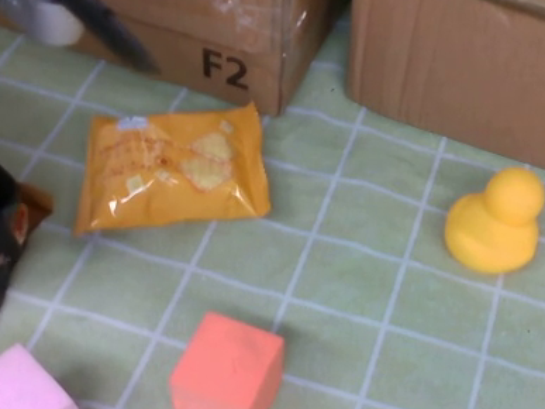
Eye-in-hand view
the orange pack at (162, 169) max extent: 8 cm
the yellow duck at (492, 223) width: 4 cm
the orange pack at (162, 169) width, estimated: 6 cm
